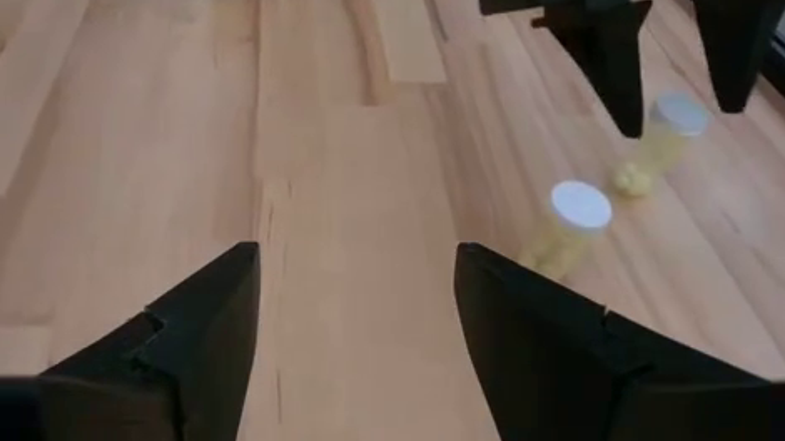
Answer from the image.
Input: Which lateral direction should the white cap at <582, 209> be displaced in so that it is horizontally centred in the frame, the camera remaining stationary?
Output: left
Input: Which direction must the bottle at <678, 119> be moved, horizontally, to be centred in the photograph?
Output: left
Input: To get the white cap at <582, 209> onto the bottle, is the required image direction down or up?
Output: up
